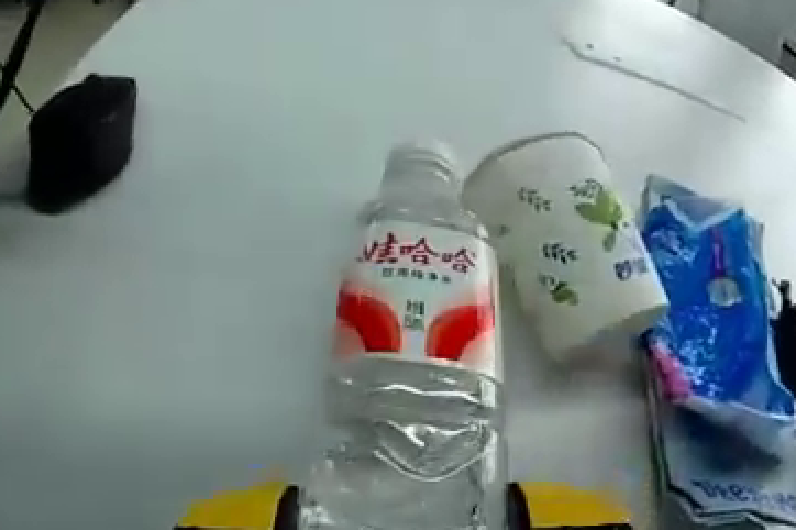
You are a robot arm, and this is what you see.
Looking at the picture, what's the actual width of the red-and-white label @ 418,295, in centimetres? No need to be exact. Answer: 4
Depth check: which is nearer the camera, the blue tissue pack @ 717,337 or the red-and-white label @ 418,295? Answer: red-and-white label
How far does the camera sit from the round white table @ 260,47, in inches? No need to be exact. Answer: 12
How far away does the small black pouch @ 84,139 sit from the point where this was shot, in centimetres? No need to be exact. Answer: 17
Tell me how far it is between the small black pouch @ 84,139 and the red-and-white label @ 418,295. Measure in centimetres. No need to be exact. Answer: 18
